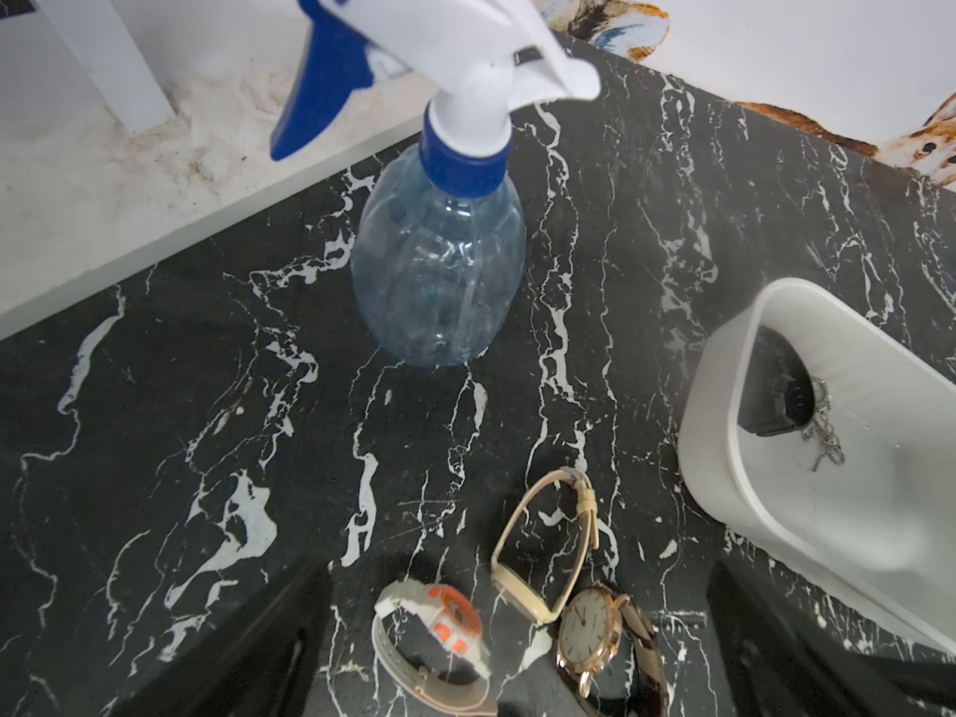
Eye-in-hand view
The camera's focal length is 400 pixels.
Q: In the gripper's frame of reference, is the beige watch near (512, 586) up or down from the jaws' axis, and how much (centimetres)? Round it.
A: Shift 9 centimeters down.
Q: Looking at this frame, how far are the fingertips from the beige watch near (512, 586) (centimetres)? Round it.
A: Estimated at 11 centimeters.
